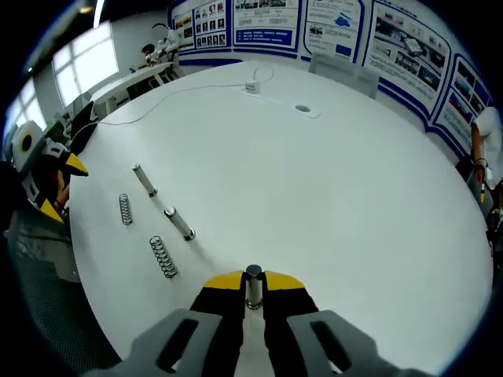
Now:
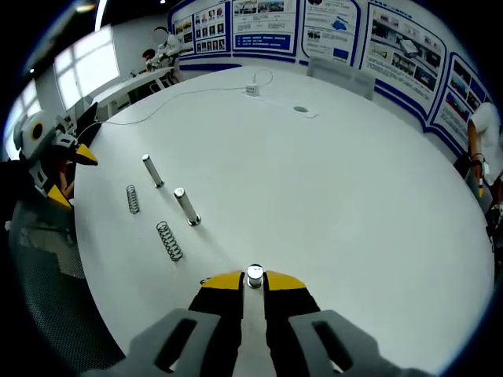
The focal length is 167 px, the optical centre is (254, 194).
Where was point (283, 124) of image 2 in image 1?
[284, 125]
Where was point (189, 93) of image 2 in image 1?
[187, 90]
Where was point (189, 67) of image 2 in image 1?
[188, 62]
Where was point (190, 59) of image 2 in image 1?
[190, 54]
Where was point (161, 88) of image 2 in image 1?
[160, 84]
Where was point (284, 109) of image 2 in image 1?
[285, 108]
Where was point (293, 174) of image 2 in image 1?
[294, 183]
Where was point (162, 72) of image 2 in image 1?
[161, 68]
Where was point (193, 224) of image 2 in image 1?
[187, 238]
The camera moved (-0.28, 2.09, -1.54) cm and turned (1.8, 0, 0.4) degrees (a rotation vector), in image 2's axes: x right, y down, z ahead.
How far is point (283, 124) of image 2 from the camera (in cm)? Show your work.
Same point in image 1: (284, 125)
Lens distortion: too large to triangulate
Estimated depth ≈ 34.5 cm
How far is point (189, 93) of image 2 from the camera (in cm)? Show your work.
Same point in image 1: (187, 90)
Lens distortion: too large to triangulate
Estimated depth ≈ 51.3 cm
